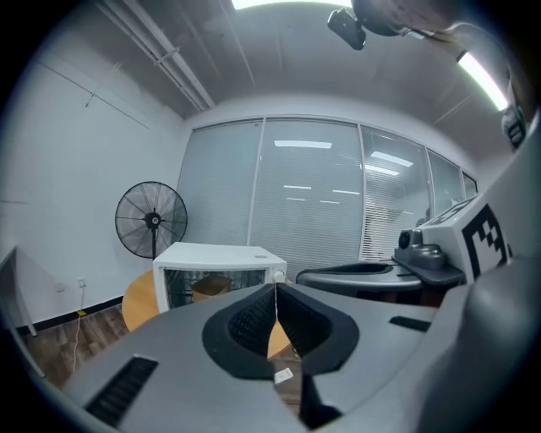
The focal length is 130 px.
between the spot at [163, 268] and the spot at [175, 153] which is further from camera
Answer:
the spot at [175, 153]
Depth of the spot at [281, 205] from the viewer?
Answer:
1.19 meters
Can you tell how far the spot at [292, 269] is from the camera?
Answer:
1.14 meters
Say the depth of the spot at [249, 163].
Answer:
1.29 meters
Compute the depth of the spot at [249, 214] in camera coordinates.
Answer:
1.24 meters
